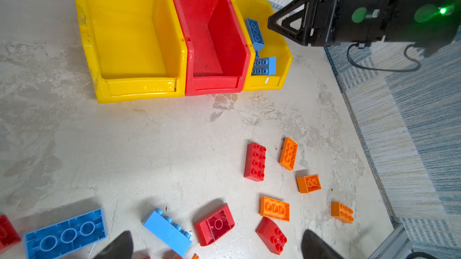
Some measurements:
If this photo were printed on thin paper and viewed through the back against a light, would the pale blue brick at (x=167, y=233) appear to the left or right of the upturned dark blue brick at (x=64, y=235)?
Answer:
left
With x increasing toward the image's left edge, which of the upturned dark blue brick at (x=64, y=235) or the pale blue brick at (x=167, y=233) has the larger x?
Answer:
the upturned dark blue brick
